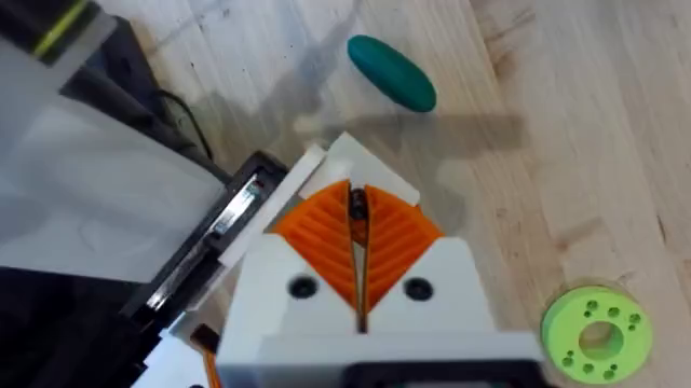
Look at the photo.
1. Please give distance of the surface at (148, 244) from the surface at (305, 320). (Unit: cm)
Approximately 10.1 centimeters.
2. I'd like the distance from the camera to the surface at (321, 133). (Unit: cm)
Approximately 36.2 centimeters.
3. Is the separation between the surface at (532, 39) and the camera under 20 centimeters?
No.
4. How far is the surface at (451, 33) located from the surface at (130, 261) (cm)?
Approximately 29.9 centimeters.
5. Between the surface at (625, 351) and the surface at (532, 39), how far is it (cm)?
Approximately 28.7 centimeters.
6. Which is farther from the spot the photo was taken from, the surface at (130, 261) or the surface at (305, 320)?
The surface at (130, 261).
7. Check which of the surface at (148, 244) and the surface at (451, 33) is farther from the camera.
The surface at (451, 33).
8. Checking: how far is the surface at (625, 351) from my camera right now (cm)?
Approximately 35.0 centimeters.
